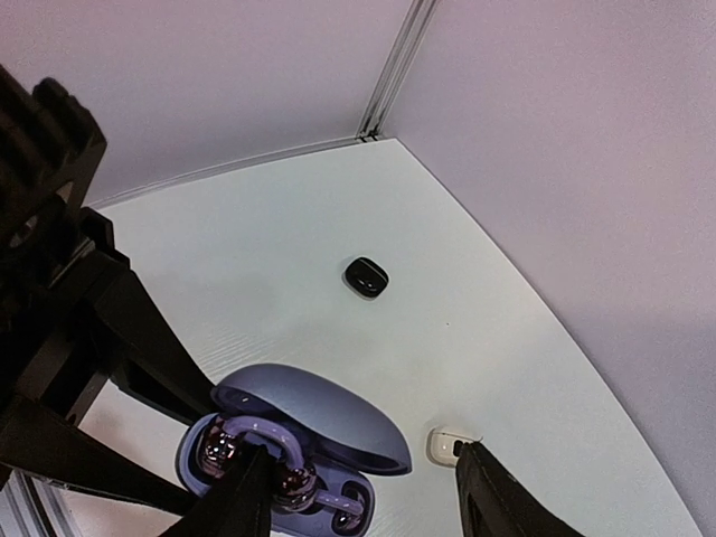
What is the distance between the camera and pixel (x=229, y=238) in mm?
The depth is 474 millimeters.
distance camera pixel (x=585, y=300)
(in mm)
It's about 536 millimeters away.
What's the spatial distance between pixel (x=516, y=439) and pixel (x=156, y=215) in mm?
That's roughly 554 millimeters.
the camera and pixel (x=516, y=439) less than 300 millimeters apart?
no
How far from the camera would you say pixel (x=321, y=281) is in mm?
About 481 millimeters from the camera.
